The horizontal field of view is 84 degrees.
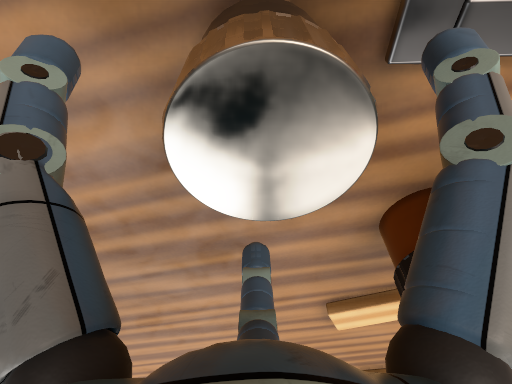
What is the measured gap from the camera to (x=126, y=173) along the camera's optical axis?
17.0cm

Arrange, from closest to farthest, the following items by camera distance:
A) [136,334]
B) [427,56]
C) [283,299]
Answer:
[427,56] < [283,299] < [136,334]

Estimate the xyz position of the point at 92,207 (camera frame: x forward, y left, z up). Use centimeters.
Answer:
(18.9, 10.8, -1.0)

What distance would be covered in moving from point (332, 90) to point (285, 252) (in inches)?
6.78

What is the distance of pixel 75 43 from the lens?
121mm

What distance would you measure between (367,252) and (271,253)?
78mm

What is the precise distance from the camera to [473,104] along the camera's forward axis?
74mm

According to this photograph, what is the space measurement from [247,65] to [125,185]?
0.14 metres

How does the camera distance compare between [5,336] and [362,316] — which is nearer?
[5,336]

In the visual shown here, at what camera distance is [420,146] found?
6.32 inches

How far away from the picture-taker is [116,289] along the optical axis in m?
0.26

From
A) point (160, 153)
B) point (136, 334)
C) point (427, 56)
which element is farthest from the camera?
point (136, 334)

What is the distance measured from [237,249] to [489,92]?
182 millimetres

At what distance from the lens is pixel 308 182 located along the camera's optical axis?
9.5 centimetres

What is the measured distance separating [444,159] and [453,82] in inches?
1.20

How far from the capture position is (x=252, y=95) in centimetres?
7.4

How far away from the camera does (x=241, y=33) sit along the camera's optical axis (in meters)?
0.07

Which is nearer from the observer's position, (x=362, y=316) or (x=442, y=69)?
(x=442, y=69)

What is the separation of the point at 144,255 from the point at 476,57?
22.9 centimetres

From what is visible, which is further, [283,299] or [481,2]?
[283,299]

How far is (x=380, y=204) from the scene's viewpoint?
0.19m

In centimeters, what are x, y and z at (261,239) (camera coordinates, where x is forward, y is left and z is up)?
(21.6, -0.4, -3.6)

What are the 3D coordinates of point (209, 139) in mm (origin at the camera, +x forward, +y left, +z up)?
(83, 13, 15)
